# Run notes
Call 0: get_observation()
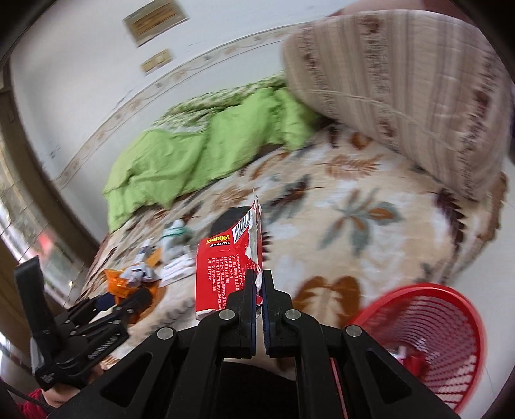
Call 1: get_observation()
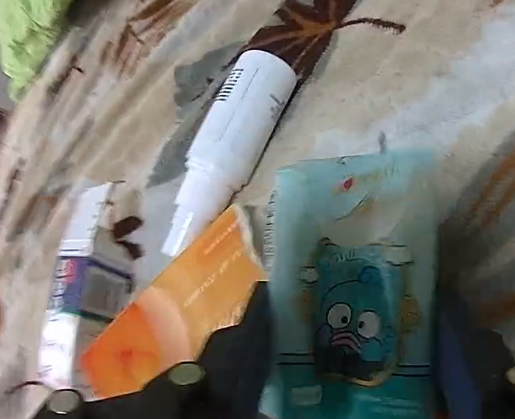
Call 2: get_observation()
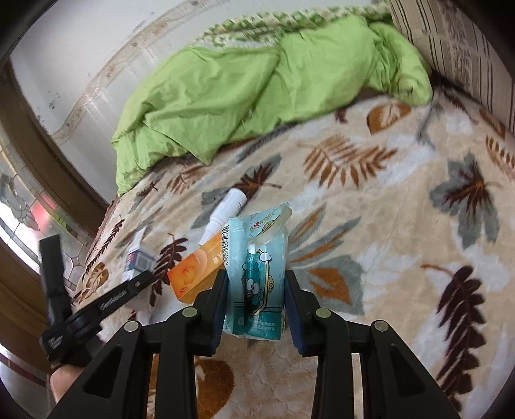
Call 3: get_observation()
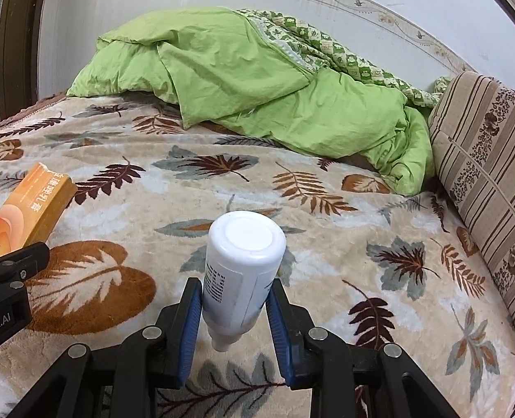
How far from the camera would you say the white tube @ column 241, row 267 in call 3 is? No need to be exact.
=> The white tube @ column 241, row 267 in call 3 sits about 9 centimeters away.
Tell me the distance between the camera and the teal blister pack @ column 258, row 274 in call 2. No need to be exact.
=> I'd estimate 11 centimeters.
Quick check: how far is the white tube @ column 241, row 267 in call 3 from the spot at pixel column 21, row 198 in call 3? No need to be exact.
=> Best guess: 16 centimeters.
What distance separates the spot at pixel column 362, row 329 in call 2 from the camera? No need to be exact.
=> Approximately 7 centimeters.
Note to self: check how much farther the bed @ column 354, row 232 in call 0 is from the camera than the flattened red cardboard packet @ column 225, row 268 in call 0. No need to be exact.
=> The bed @ column 354, row 232 in call 0 is 15 centimeters farther back.
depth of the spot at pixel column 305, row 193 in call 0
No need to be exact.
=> It's 44 centimeters away.
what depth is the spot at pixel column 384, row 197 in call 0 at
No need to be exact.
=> It's roughly 31 centimeters from the lens.
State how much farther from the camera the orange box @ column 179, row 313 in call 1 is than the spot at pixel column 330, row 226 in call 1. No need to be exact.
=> The orange box @ column 179, row 313 in call 1 is 4 centimeters farther back.
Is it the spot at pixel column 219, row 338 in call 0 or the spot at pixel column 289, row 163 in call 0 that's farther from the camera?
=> I'd go with the spot at pixel column 289, row 163 in call 0.
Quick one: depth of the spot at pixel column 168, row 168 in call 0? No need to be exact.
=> The camera is 71 centimeters from the spot at pixel column 168, row 168 in call 0.
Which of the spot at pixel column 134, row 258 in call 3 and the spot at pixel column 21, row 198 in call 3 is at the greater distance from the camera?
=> Farther: the spot at pixel column 134, row 258 in call 3
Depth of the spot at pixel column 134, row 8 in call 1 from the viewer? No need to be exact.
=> 38 centimeters.
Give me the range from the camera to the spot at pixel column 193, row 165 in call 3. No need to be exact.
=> I'd say 40 centimeters.
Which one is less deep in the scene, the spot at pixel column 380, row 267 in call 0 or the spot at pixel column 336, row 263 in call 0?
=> I'd say the spot at pixel column 380, row 267 in call 0.
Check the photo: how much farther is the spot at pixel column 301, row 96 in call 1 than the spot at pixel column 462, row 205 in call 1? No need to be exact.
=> 7 centimeters behind.
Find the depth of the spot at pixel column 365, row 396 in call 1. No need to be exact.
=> It's roughly 10 centimeters from the lens.
